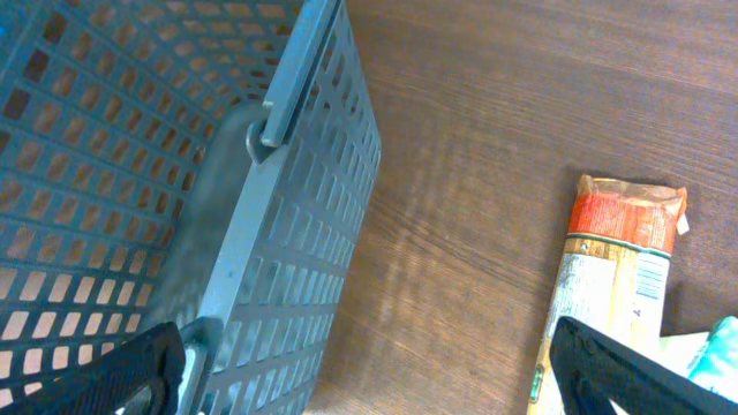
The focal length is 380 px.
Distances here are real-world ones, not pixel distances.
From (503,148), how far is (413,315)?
0.702ft

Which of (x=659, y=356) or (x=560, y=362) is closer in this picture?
(x=560, y=362)

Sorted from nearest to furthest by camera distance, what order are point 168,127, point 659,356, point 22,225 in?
point 22,225 → point 659,356 → point 168,127

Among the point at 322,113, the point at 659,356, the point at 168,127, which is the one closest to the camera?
the point at 322,113

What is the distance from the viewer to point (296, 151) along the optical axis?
189mm

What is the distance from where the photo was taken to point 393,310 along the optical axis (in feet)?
1.346

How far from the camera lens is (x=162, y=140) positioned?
40.6 centimetres

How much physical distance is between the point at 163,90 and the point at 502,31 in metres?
0.404

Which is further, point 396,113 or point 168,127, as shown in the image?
point 396,113

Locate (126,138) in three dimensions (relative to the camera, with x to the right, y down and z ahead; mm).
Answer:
(-239, -68, 364)

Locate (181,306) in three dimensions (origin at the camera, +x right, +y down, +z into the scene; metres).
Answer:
(-0.225, 0.116, 0.443)

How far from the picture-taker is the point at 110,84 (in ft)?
1.088

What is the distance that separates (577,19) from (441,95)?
184mm

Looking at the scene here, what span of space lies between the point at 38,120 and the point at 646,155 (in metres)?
0.552

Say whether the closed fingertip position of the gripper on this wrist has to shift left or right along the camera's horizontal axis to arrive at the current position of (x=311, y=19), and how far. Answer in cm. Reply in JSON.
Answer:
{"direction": "left", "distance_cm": 2.7}

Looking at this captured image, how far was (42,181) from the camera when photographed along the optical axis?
30.0cm

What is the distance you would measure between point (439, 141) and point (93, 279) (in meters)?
0.403

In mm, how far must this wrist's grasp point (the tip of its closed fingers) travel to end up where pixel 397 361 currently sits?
327

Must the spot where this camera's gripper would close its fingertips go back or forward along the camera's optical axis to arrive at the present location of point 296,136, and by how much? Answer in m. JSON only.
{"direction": "forward", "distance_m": 0.088}

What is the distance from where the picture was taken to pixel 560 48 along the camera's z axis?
443mm

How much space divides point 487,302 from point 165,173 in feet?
1.253

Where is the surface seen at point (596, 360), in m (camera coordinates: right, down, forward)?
(0.047, 0.031, 0.077)

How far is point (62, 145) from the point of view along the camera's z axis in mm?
307

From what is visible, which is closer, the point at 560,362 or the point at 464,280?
the point at 560,362

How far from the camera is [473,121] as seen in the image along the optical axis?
44.7cm

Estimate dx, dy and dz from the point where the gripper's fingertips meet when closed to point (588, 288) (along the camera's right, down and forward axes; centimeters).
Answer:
(19.7, 3.8, 23.8)

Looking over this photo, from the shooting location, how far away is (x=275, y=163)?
167 millimetres
